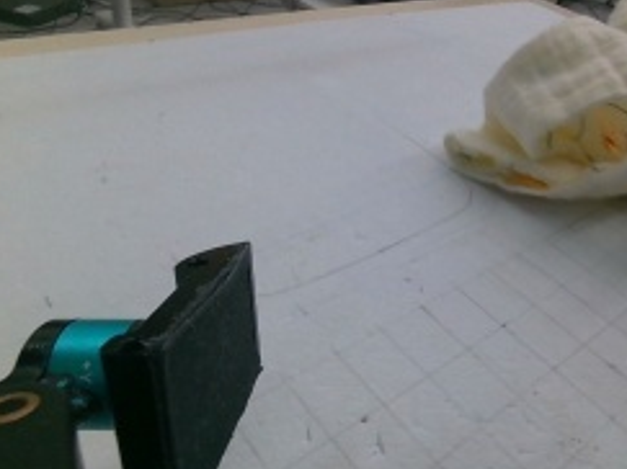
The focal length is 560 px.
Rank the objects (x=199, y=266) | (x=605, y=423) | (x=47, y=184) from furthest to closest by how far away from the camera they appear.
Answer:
(x=47, y=184)
(x=605, y=423)
(x=199, y=266)

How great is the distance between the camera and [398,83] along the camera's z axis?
1.180 feet

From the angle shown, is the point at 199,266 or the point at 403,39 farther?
the point at 403,39

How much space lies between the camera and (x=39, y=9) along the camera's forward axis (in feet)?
6.451

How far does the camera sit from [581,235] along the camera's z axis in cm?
24.7

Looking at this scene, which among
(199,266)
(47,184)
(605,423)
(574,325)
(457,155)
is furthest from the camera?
(457,155)

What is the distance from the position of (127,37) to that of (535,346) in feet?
1.026

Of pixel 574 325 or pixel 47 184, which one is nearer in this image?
pixel 574 325

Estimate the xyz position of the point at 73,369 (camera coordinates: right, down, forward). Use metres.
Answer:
(-0.031, 0.018, 0.078)

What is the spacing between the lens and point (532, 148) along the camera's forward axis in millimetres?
254

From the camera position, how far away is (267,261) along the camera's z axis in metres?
0.218

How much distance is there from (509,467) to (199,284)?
0.389 feet

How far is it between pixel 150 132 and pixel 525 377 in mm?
205

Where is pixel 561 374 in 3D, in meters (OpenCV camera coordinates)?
(0.086, 0.049, 0.182)

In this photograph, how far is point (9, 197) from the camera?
23.7cm

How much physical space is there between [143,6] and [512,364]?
7.664 feet

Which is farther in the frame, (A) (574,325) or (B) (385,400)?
(A) (574,325)

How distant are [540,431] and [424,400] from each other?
38mm

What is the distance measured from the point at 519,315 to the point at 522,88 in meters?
0.119

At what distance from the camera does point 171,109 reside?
30.5cm

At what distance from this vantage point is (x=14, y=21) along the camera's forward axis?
1.969 m

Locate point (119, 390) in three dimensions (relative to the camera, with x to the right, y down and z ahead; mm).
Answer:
(-23, 19, 70)

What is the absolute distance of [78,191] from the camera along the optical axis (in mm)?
243
